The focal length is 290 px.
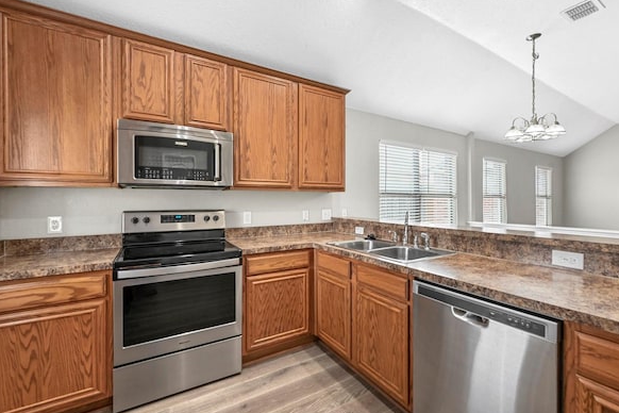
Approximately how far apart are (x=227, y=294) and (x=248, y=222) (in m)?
0.87

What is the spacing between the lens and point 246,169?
254 cm

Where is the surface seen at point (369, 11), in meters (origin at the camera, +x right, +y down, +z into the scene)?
(0.48, -1.56, 2.27)

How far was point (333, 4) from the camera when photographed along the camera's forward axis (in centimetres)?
216

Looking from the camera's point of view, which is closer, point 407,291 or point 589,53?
point 407,291

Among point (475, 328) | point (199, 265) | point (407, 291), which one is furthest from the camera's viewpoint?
point (199, 265)

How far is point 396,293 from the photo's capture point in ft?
5.56

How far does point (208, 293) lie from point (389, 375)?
1317mm

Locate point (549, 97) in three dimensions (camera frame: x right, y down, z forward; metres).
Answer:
(4.04, -1.84, 4.70)

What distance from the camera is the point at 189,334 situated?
2.02 meters

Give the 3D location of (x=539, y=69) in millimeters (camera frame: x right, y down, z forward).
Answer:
(3098, -1839, 3752)

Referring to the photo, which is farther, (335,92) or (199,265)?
(335,92)

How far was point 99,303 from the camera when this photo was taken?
5.85ft

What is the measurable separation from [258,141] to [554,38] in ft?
10.9

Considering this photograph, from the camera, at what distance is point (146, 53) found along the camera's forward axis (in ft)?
6.92

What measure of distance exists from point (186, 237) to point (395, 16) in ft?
8.38

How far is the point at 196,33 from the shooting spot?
88.1 inches

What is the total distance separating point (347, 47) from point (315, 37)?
1.12 feet

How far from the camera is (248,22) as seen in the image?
86.6 inches

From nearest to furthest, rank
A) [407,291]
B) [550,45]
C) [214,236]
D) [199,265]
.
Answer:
[407,291] → [199,265] → [214,236] → [550,45]

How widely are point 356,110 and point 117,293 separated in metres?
3.21

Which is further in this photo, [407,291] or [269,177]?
[269,177]

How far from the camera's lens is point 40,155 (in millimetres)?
1858
